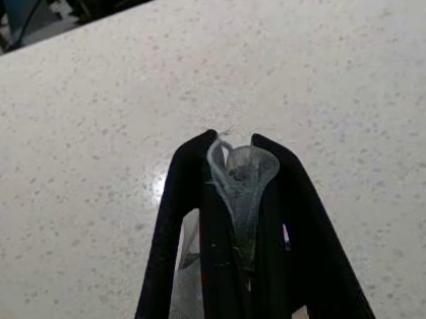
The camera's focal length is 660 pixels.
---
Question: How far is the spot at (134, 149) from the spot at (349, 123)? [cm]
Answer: 13.1

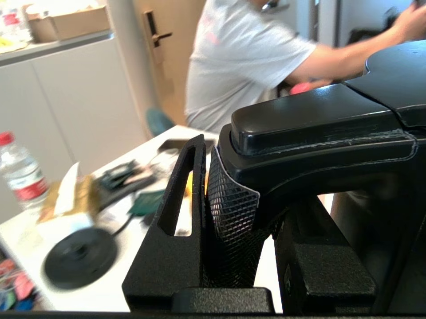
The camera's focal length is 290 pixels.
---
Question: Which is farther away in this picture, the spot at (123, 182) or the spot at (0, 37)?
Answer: spot at (0, 37)

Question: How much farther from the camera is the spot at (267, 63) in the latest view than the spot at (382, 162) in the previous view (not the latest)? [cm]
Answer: 51.5

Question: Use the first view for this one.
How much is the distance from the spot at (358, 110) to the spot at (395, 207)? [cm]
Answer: 7.0

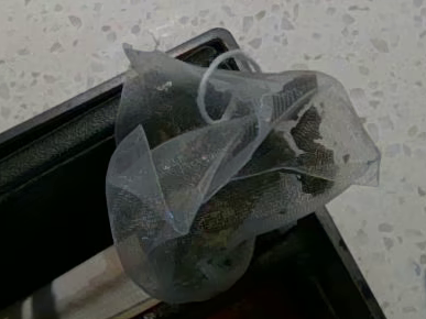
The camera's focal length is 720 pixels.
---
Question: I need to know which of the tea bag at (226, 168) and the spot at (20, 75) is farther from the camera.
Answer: spot at (20, 75)

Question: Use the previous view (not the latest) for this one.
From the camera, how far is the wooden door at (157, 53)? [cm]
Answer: 227.0

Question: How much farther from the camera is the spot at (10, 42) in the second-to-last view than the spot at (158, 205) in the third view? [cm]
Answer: 145.9

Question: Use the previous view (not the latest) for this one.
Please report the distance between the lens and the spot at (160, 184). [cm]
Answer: 71.3

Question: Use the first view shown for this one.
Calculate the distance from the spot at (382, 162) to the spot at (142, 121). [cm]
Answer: 14.8

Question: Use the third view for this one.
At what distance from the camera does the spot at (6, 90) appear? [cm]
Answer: 23.5

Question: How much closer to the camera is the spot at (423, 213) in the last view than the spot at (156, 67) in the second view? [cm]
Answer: 205.7

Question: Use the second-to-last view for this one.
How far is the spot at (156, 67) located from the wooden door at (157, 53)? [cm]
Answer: 10.3

